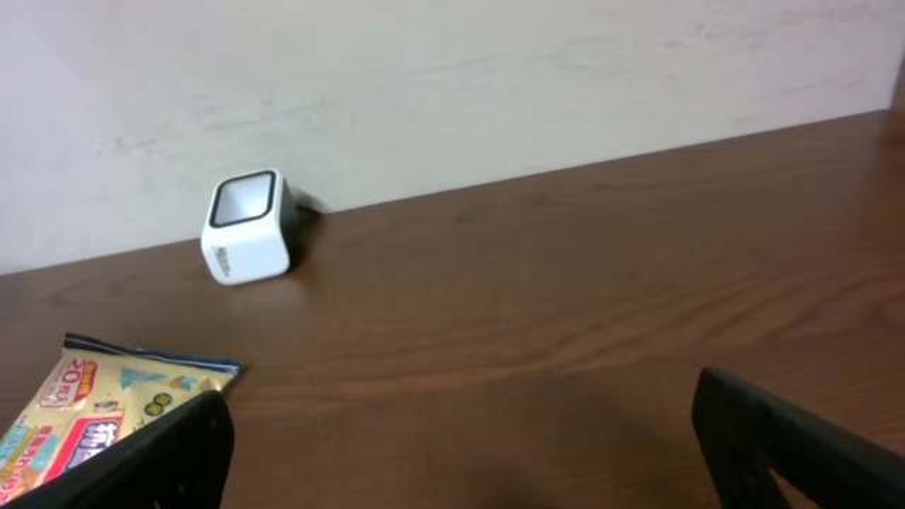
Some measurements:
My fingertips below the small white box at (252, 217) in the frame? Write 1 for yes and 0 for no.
1.

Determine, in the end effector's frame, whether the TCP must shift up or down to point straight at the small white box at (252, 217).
Down.

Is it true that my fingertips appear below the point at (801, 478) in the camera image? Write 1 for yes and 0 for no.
0.

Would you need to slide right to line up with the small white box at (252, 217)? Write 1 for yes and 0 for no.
0

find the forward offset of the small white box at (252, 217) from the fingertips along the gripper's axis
37.9 cm.

